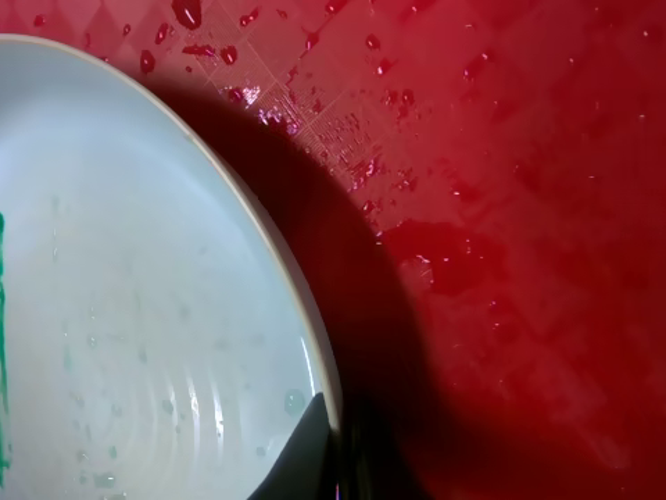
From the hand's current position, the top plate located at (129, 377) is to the left.
